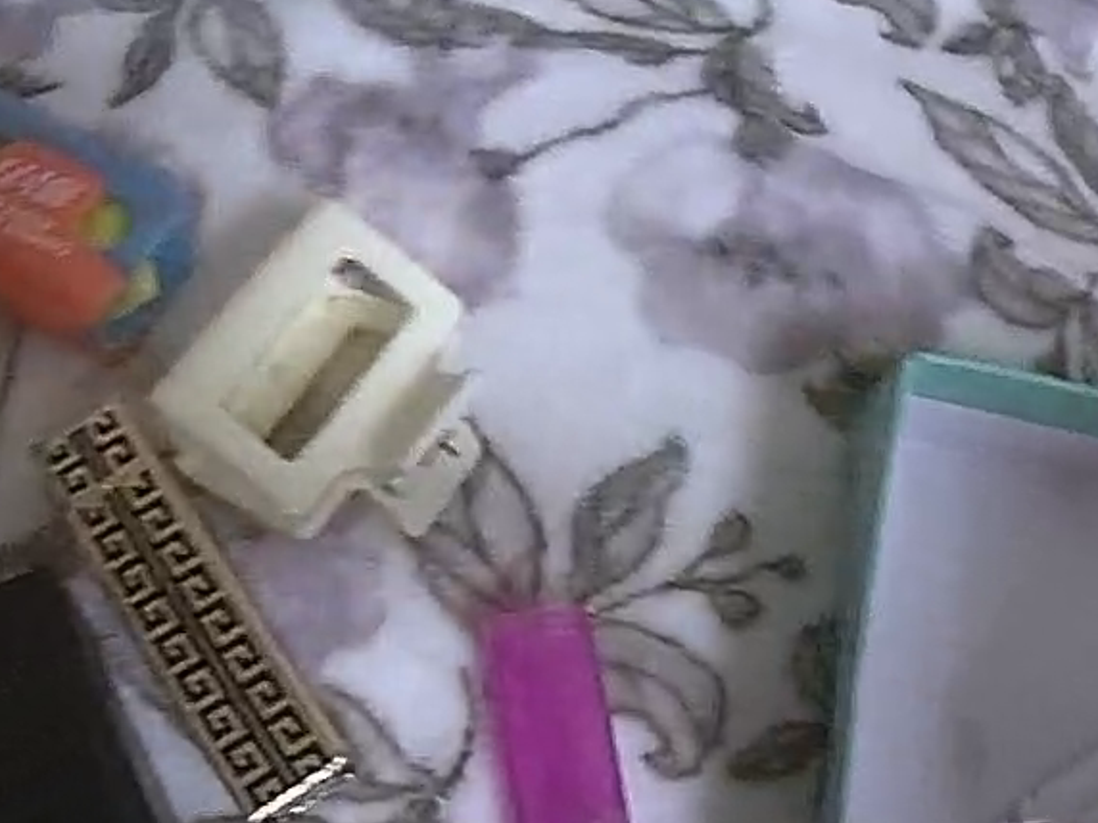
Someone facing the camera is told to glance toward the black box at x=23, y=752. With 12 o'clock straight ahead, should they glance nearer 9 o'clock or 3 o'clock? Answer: 3 o'clock
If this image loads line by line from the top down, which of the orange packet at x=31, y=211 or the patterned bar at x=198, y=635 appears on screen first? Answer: The orange packet
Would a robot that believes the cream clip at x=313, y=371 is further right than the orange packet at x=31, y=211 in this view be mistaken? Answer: No
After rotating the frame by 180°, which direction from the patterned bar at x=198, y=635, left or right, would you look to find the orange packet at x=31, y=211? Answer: Right
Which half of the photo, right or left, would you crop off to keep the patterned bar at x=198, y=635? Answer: Right
